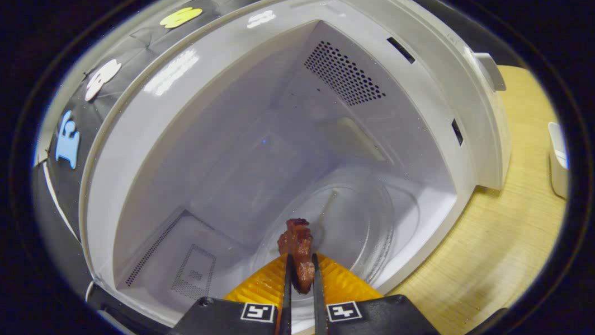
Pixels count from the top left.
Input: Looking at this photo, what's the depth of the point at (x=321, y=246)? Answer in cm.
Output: around 20.1 centimeters
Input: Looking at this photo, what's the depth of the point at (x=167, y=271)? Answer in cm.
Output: around 15.0 centimeters
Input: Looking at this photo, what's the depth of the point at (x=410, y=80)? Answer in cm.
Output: around 7.6 centimeters
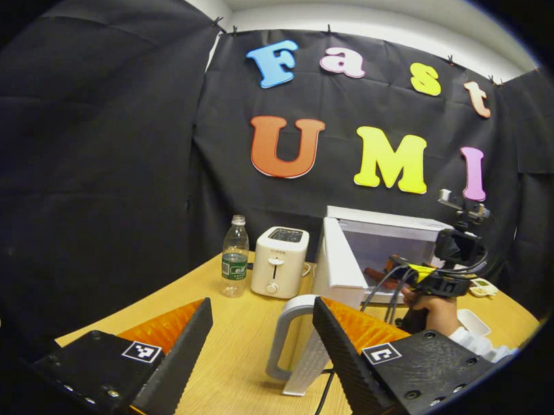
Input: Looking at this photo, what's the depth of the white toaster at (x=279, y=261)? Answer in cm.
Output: around 45.5 centimeters
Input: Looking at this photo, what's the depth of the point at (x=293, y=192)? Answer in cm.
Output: around 84.6 centimeters
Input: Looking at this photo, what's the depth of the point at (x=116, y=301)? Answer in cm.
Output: around 56.3 centimeters
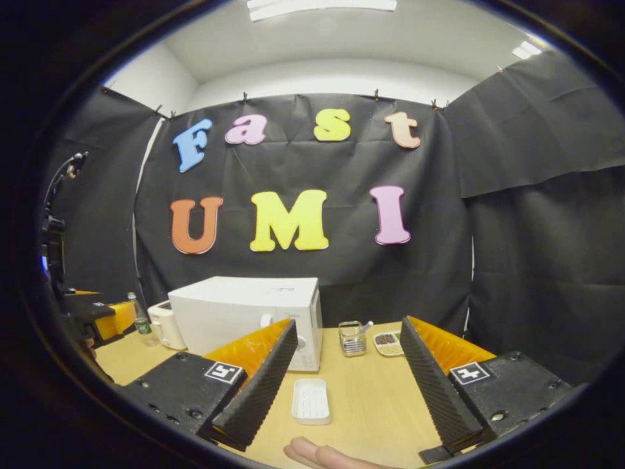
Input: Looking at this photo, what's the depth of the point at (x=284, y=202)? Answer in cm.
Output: around 94.2 centimeters
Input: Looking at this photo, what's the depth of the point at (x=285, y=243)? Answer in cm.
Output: around 92.1 centimeters
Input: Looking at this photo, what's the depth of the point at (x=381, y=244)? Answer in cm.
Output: around 89.5 centimeters
